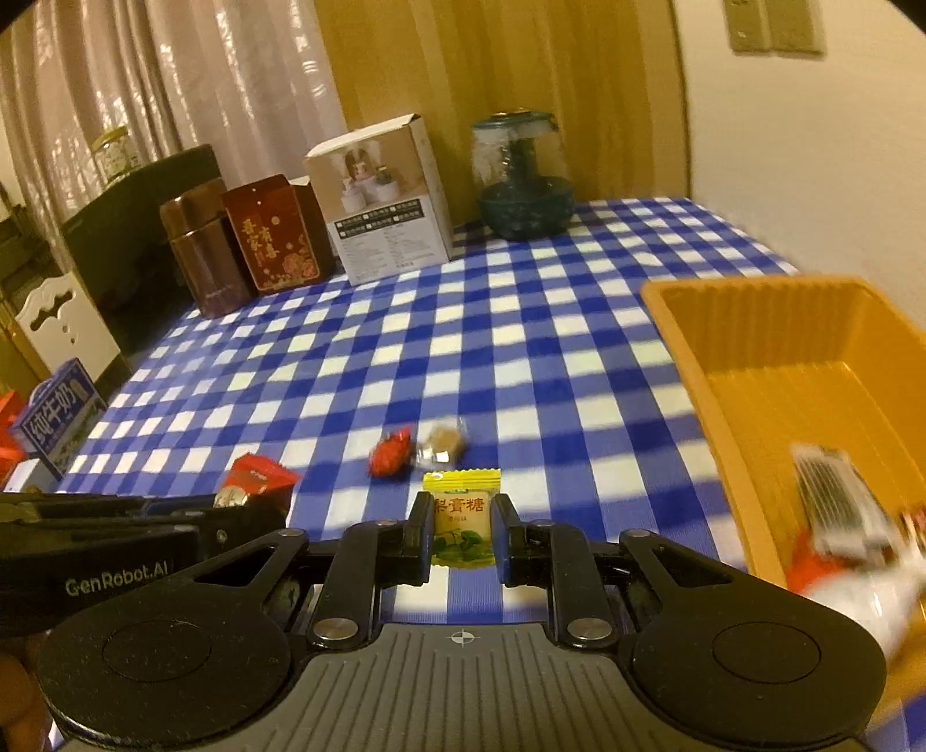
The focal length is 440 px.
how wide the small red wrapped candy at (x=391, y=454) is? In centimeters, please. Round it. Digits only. 3
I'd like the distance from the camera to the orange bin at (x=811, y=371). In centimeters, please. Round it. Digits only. 25
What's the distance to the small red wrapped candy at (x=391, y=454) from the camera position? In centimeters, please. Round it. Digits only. 26
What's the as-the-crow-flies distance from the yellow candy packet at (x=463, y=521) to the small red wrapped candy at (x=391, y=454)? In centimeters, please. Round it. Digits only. 13
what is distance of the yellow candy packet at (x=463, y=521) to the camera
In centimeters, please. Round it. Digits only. 13
